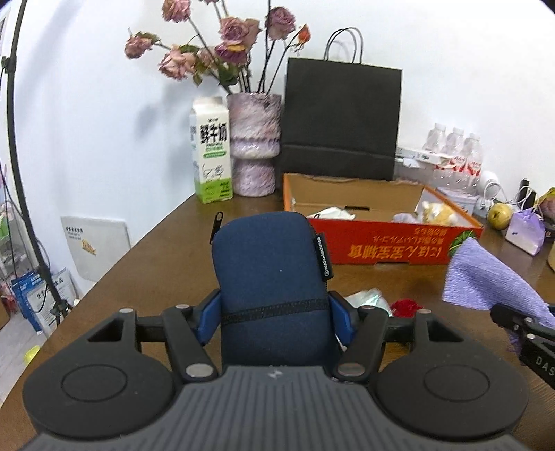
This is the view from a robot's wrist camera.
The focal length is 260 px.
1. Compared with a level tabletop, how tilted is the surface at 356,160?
approximately 88°
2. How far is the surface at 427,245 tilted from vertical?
approximately 3°
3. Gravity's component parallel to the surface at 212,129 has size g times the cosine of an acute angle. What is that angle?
approximately 2°
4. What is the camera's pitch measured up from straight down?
approximately 65°
